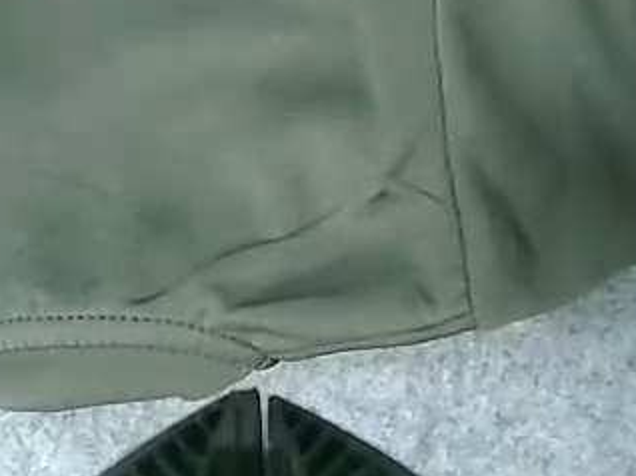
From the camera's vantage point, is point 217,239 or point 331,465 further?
point 217,239

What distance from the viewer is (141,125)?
0.711 feet

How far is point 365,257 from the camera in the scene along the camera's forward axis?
20.7cm

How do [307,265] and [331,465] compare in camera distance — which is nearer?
[331,465]

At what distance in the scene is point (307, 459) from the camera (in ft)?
0.375

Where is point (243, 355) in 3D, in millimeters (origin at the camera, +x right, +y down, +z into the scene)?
(-17, 27, 209)

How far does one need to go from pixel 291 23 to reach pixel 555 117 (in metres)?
0.064

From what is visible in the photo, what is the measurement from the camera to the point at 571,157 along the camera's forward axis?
195 mm

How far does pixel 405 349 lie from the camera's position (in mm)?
213

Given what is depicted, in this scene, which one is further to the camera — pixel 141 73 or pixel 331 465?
pixel 141 73

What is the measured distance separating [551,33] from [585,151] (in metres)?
0.028

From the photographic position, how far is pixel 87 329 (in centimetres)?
20.5

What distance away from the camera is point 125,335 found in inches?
8.07

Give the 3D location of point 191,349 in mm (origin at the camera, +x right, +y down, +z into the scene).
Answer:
(-29, 26, 207)

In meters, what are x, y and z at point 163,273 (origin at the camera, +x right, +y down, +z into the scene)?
(-0.036, 0.008, 0.209)

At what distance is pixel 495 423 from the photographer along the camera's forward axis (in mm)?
208

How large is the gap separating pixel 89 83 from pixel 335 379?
9.2cm

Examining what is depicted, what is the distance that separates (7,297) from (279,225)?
0.065 meters

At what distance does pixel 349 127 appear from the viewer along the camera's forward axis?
207 millimetres

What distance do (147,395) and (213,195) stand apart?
0.166 ft

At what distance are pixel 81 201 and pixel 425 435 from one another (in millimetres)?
99
